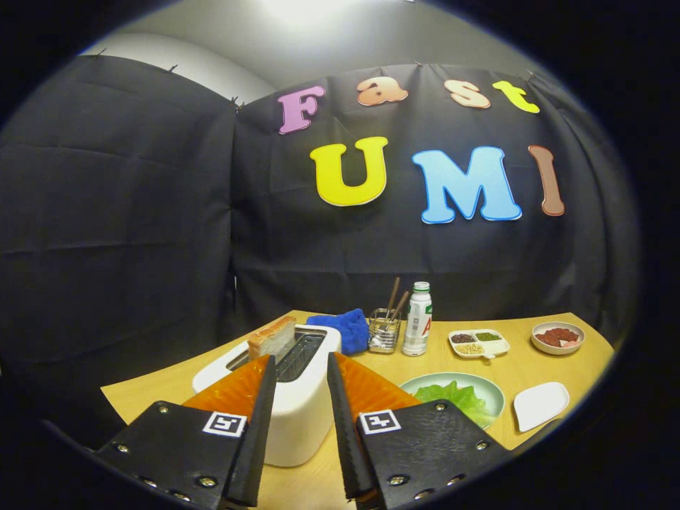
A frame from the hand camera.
From where this photo was taken, how far away is the spot at pixel (246, 246)? In meters, please. No need to be exact. Just the number. -> 0.99
Locate the white bottle and estimate the distance from the camera (meters). -> (418, 319), 0.49 m
Find the blue cloth and give the pixel. -> (347, 329)
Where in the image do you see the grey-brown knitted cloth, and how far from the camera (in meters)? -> Grey-brown knitted cloth not visible.
Point to a white toaster, then give the depth in meters. -> (297, 396), 0.16 m
